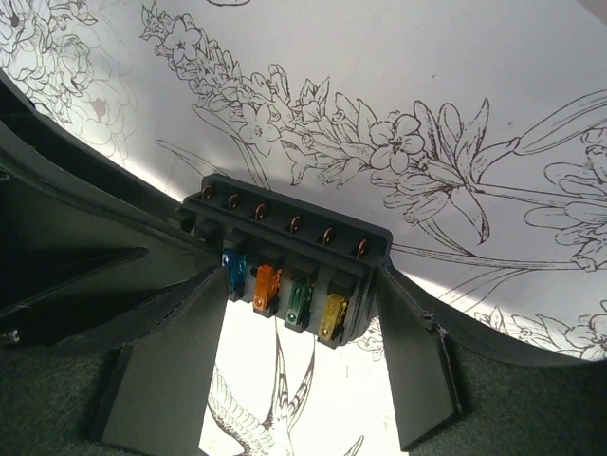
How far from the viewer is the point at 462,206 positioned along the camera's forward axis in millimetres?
137

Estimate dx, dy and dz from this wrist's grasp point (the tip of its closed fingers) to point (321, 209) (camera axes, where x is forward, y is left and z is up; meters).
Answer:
(0.012, -0.012, 0.027)

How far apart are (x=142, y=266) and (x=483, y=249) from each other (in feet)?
0.422

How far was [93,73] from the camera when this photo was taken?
7.94 inches

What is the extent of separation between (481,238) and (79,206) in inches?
5.45

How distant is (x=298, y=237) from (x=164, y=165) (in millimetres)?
95

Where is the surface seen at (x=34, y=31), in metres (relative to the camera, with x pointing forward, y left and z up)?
(0.212, 0.156, 0.114)

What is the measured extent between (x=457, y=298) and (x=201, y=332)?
0.100 meters

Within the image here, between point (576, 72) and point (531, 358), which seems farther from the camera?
point (576, 72)

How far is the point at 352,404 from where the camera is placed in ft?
0.638

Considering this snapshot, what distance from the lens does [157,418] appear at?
0.082 metres

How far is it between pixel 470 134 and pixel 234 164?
0.341 feet

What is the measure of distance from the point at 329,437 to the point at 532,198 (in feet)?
0.548

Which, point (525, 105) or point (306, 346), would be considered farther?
point (306, 346)

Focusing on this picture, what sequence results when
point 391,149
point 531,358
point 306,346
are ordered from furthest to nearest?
point 306,346, point 391,149, point 531,358

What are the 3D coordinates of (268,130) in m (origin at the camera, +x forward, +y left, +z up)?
(0.164, 0.017, 0.044)

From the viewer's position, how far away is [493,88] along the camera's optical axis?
0.397 feet

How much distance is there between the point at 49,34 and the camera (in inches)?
8.16

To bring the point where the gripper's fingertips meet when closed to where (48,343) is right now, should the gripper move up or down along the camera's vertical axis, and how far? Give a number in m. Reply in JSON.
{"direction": "down", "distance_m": 0.020}

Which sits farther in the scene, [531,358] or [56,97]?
[56,97]

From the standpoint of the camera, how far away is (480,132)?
127mm

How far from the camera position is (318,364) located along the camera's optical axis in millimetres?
196

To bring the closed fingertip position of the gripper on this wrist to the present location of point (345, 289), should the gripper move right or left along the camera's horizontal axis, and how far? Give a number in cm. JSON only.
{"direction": "right", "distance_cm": 2.0}

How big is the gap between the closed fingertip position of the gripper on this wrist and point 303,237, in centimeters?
1.6

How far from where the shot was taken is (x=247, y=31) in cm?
15.3

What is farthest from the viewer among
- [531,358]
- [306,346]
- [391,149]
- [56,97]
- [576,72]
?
[56,97]

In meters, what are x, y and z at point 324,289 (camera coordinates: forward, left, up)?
(0.150, -0.007, -0.024)
